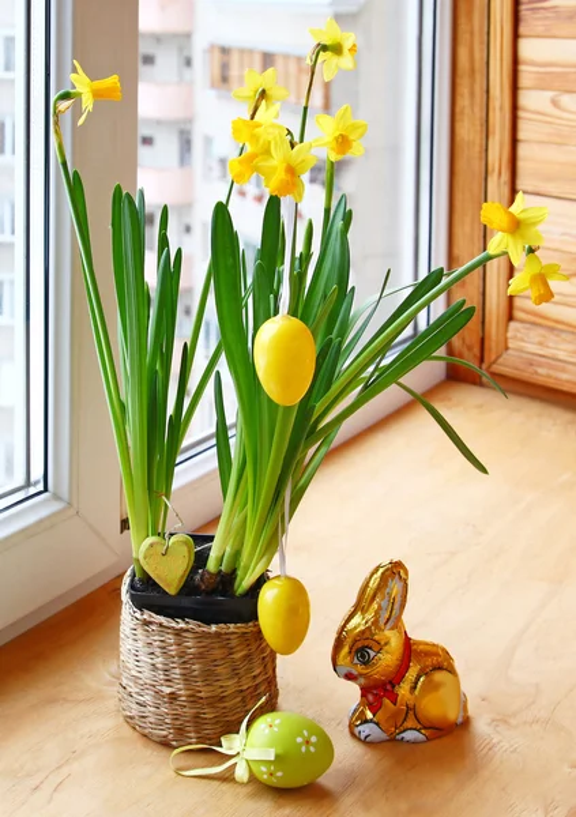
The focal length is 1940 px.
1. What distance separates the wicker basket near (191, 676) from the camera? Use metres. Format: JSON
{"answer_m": 1.28}
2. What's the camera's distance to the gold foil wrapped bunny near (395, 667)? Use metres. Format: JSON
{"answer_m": 1.30}
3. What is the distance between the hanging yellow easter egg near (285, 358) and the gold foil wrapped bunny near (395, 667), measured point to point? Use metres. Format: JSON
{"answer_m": 0.26}
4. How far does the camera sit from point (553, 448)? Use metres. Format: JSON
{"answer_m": 1.86}
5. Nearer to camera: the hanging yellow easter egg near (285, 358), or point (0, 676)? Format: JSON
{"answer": "hanging yellow easter egg near (285, 358)"}
